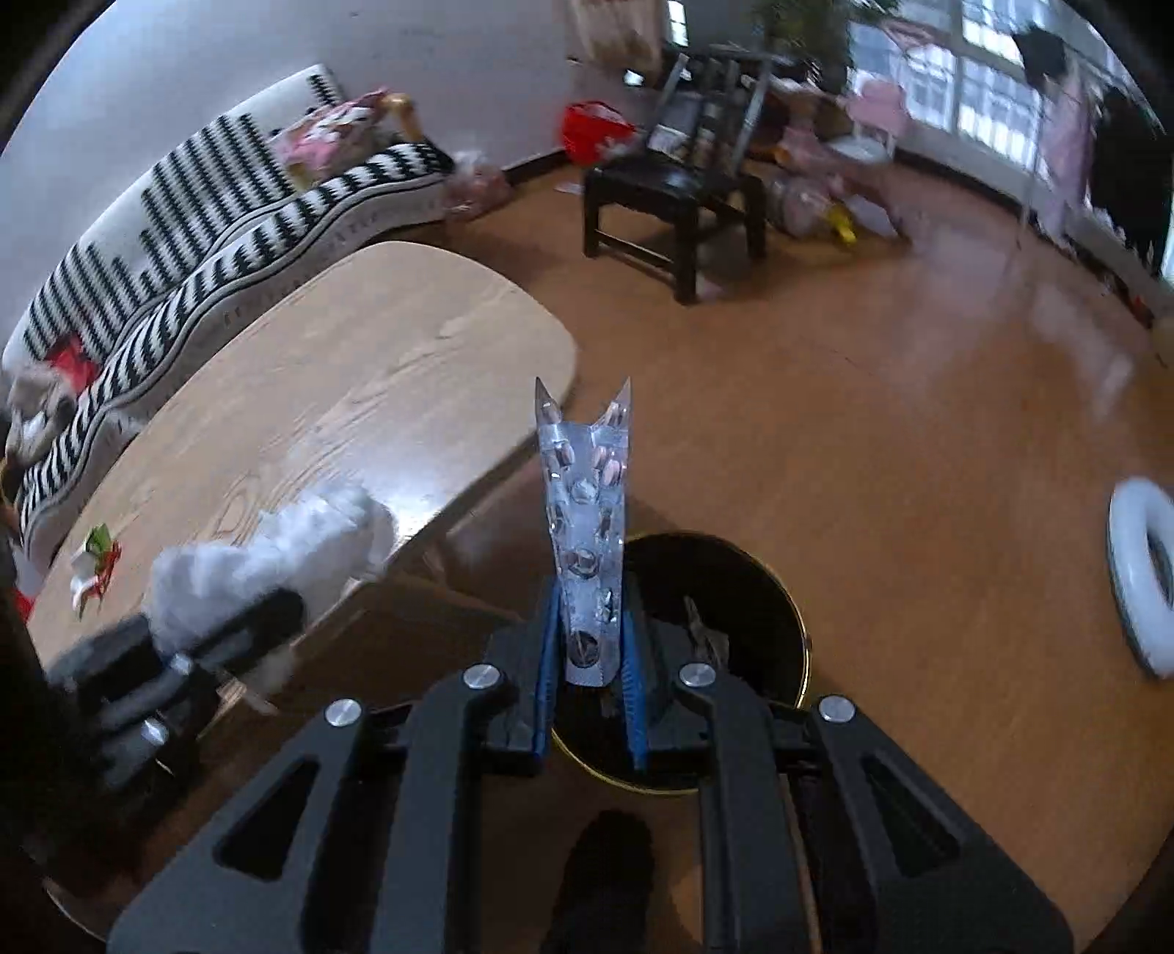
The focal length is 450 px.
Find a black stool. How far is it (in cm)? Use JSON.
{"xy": [676, 197], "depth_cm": 84.8}
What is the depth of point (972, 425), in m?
0.70
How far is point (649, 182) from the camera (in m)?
0.92
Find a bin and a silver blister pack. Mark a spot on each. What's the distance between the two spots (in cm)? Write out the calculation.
Bin: at (742, 587), depth ≈ 41.7 cm
Silver blister pack: at (587, 505), depth ≈ 11.4 cm
Offset across the image ≈ 18.0 cm
Depth offset = 41.7 - 11.4 = 30.3 cm
Total distance = sqrt(offset across the image^2 + depth offset^2) = sqrt(18.0^2 + 30.3^2) = 35.2 cm
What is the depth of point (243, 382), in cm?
39.0
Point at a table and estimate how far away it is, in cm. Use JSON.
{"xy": [352, 366], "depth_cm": 34.8}
